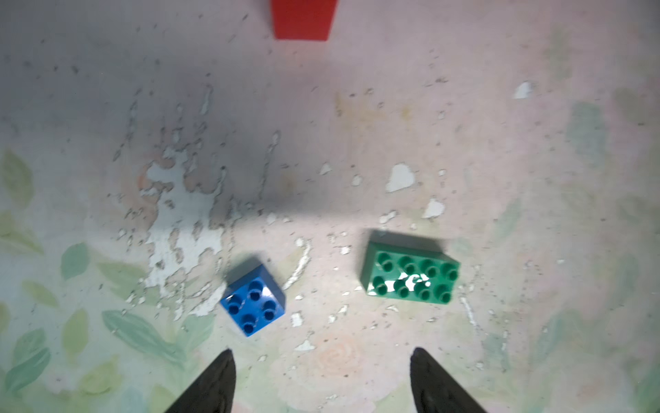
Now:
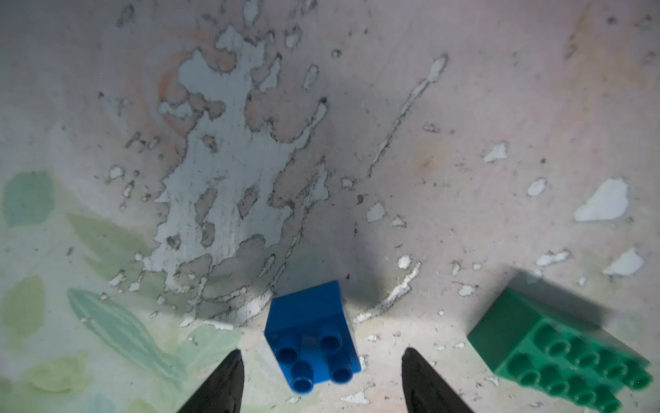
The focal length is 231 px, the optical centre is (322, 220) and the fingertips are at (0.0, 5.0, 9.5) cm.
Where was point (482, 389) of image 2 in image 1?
[388, 317]
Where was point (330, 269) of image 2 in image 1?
[256, 258]
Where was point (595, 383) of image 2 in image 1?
[431, 284]
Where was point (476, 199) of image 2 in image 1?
[325, 195]
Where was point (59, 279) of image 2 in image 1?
[96, 306]
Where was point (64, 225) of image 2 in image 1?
[96, 271]
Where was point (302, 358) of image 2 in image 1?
[244, 310]
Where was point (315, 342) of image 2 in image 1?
[247, 298]
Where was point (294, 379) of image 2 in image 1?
[243, 325]
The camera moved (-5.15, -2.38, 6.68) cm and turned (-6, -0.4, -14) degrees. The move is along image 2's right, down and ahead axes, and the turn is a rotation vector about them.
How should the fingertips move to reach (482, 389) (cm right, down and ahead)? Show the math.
In image 1: (388, 317)
Lens distortion: small
With the camera's turn undone = (388, 317) rotated by (6, 0.4, 14) degrees = (365, 303)
Parallax in x = 365 - 482 = -117 px
Pixels from centre = 365 - 322 = 43 px
Depth = (focal length * move right - pixels from centre * move ahead) / parallax = (231 * (-5.15) - 43 * 6.68) / (-117) = (-1189.65 - 287.24) / (-117) = -1476.89 / (-117) = 12.6 cm
Right of the camera: about 8.7 cm
Down from the camera: about 8.6 cm
From the fingertips = (right, down, depth) - fingertips = (8.7, 8.6, 12.6) - (0.0, 5.0, 9.5) = (8.7, 3.6, 3.1) cm
Would closing now pinch that exact spot? no
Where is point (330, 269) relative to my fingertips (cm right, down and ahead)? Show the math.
In image 1: (256, 258)
Lens distortion: small
With the camera's turn undone = (256, 258) rotated by (6, 0.4, 14) degrees = (254, 217)
Parallax in x = 254 - 330 = -76 px
Pixels from centre = 254 - 322 = -68 px
Depth = (focal length * move right - pixels from centre * move ahead) / parallax = (231 * (-5.15) - (-68) * 6.68) / (-76) = (-1189.65 - (-454.24)) / (-76) = -735.41 / (-76) = 9.7 cm
Right of the camera: about 0.3 cm
Down from the camera: about 1.9 cm
From the fingertips = (right, down, depth) - fingertips = (0.3, 1.9, 9.7) - (0.0, 5.0, 9.5) = (0.3, -3.1, 0.2) cm
Would closing now pinch that exact spot? no
